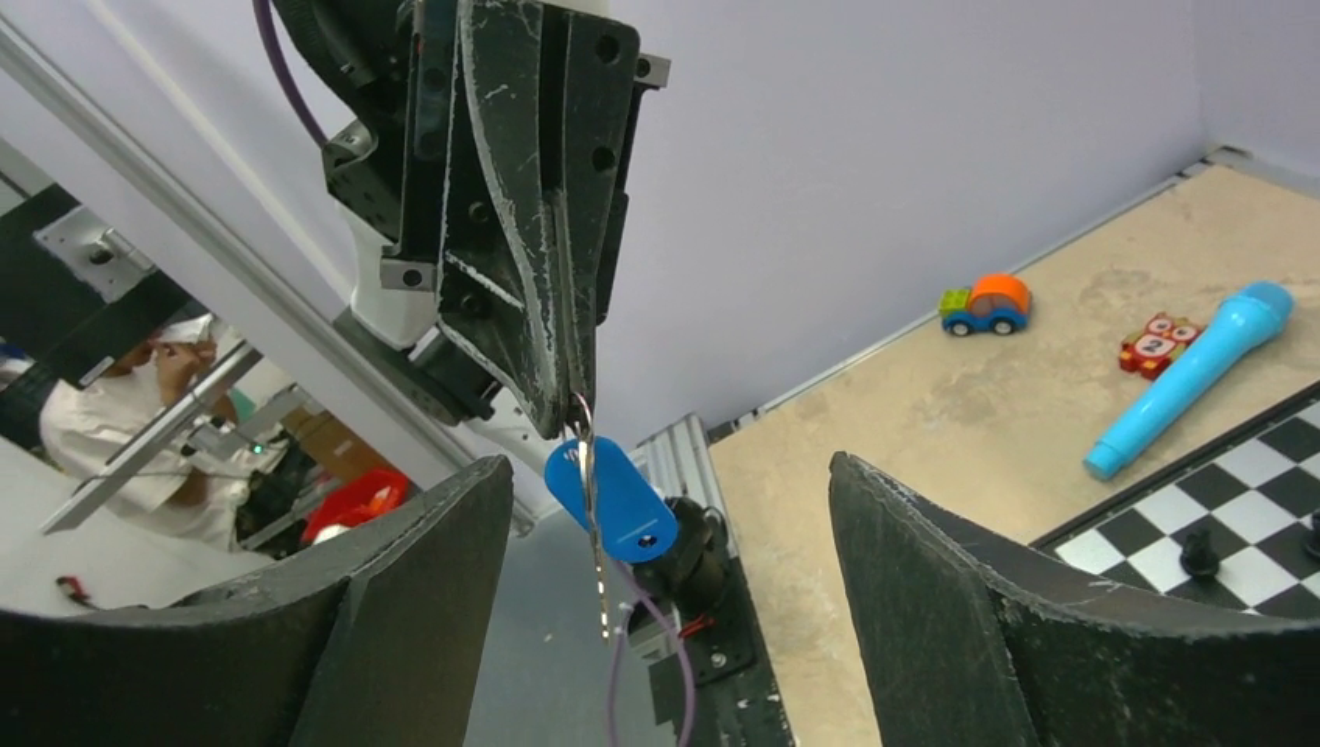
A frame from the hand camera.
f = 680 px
> is the toy car at (987, 307) thinner than 30 millimeters across
Options: Yes | No
No
> How much distance separates the camera from the owl block?
Options: 645 millimeters | 1179 millimeters
645 millimeters
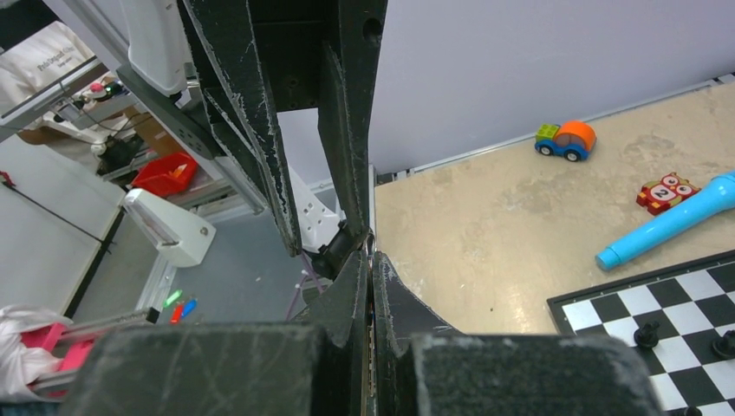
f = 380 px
> is the small toy car at (565, 140) thinner than 100 millimeters across
Options: No | Yes
Yes
> How much distance separates the camera from the board?
Options: 215 millimeters | 465 millimeters | 46 millimeters | 100 millimeters
465 millimeters
